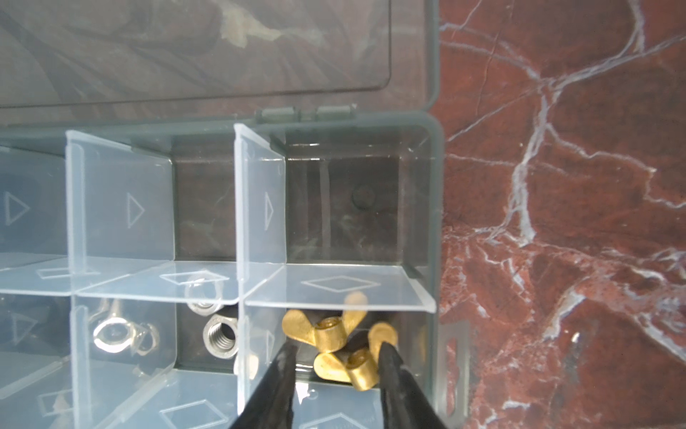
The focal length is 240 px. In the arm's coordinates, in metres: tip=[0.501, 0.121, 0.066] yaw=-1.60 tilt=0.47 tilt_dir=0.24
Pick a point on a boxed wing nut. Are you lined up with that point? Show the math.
Boxed wing nut: pixel (358, 367)
Where the gripper would land: (340, 313)
Offset right in the picture ≈ 0.010 m
Offset up in the picture ≈ -0.024 m
Picture right, in the arm's axes = (cos(yaw), sin(yaw)) = (cos(-1.60), sin(-1.60)) = (-0.029, -1.000)
Picture up, in the arm's axes = (-sin(yaw), cos(yaw)) = (1.000, -0.029)
Move = offset right × picture right + offset up × picture up = 0.010 × (-0.029, -1.000) + (-0.024) × (1.000, -0.029) = (-0.024, -0.009) m
Target = tip + move = (0.501, 0.121) + (-0.024, -0.009) = (0.477, 0.112) m
Distance to move = √((-0.024)² + (-0.009)²) = 0.026 m
Lined up (within 0.02 m)? 0.026 ≥ 0.02, so no
